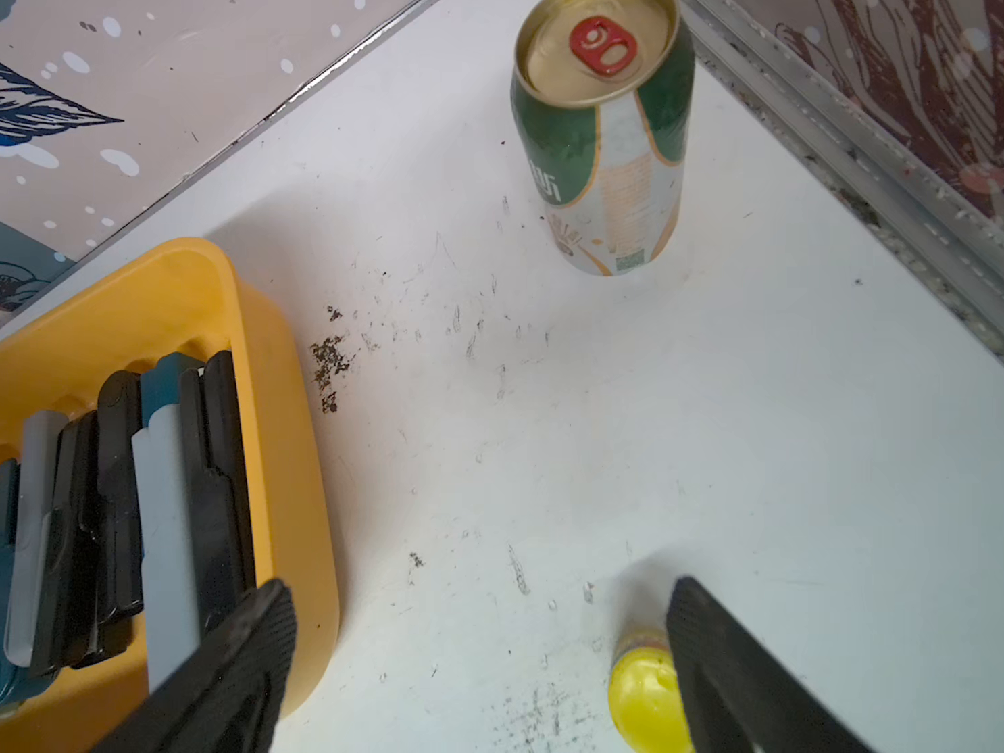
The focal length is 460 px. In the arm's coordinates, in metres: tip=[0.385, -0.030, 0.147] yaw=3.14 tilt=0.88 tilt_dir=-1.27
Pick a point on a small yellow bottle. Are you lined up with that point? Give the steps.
Small yellow bottle: pixel (644, 693)
Spot straight below the gripper: (580, 563)
Offset right in the picture ~ 0.025 m
Offset up in the picture ~ -0.038 m
Picture right, in the arm's axes = (cos(yaw), sin(yaw)) = (cos(3.14), sin(3.14)) = (-1.000, 0.002)
Picture up, in the arm's axes = (-sin(yaw), cos(yaw)) = (-0.002, -1.000)
Move = offset right * picture right + offset up * picture up = 0.025 * (-1.000, 0.002) + (-0.038) * (-0.002, -1.000) = (-0.025, 0.038) m
New position = tip + move = (0.385, -0.030) + (-0.025, 0.038) = (0.360, 0.008) m
Distance to move = sqrt((-0.025)**2 + 0.038**2) = 0.045 m
Lined up (within 0.02 m)? 0.045 >= 0.02, so no
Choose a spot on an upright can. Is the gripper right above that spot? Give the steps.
Upright can: pixel (603, 126)
Spot straight below the gripper: (580, 563)
Offset right in the picture ~ 0.033 m
Offset up in the picture ~ 0.129 m
Picture right, in the arm's axes = (cos(yaw), sin(yaw)) = (cos(3.14), sin(3.14)) = (-1.000, 0.002)
Picture up, in the arm's axes = (-sin(yaw), cos(yaw)) = (-0.002, -1.000)
Move = offset right * picture right + offset up * picture up = 0.033 * (-1.000, 0.002) + 0.129 * (-0.002, -1.000) = (-0.033, -0.129) m
New position = tip + move = (0.385, -0.030) + (-0.033, -0.129) = (0.352, -0.159) m
Distance to move = sqrt((-0.033)**2 + (-0.129)**2) = 0.133 m
Lined up (within 0.02 m)? 0.133 >= 0.02, so no
